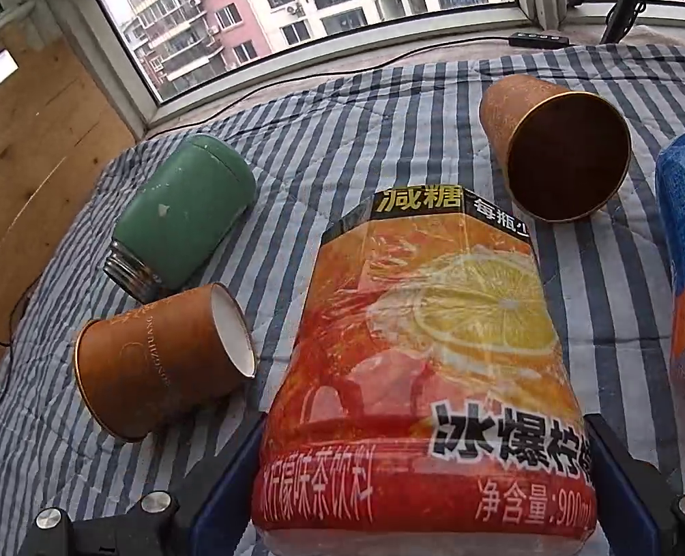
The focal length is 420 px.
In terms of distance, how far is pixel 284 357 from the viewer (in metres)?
0.219

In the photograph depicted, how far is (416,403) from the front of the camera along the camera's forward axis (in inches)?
2.82

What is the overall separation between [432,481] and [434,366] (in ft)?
0.075

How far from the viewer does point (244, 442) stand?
94 mm

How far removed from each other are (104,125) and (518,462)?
77.3 cm

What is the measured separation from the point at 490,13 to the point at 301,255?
0.430 m

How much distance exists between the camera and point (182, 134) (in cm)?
50.6

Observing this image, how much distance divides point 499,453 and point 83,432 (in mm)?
297

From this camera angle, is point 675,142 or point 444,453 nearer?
point 444,453

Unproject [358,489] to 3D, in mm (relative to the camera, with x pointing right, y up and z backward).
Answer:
(2, -35, -64)

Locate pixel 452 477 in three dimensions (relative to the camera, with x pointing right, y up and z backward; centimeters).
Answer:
(1.7, -3.3, -6.2)

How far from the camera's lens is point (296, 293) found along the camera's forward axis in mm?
248

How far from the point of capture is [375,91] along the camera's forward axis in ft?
1.258

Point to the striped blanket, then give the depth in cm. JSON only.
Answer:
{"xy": [626, 347], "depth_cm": 14.8}

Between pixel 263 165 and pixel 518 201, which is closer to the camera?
pixel 518 201

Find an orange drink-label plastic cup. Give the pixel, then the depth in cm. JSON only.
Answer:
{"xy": [428, 373], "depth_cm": 7.6}

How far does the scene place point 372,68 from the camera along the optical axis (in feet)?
1.518

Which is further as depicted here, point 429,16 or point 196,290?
point 429,16

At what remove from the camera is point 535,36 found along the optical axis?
14.88 inches
